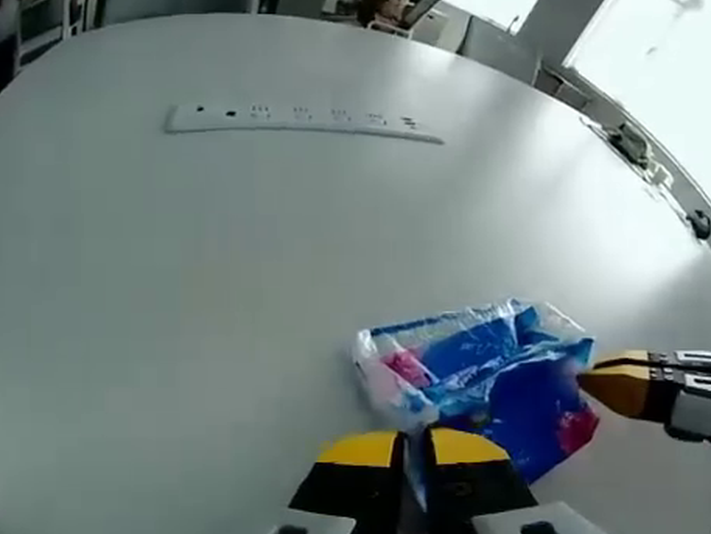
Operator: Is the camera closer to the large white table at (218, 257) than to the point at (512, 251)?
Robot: Yes.
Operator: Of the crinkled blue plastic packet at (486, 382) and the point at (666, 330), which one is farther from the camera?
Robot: The point at (666, 330).
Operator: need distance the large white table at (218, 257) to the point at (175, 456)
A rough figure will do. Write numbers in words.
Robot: Eleven centimetres.
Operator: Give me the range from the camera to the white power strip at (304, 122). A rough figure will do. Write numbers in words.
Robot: Thirty centimetres.
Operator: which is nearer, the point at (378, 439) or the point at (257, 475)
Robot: The point at (378, 439).
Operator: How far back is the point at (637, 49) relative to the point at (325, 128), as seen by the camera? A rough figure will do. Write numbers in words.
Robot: Ninety-eight centimetres.
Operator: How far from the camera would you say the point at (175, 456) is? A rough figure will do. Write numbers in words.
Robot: Eleven centimetres.
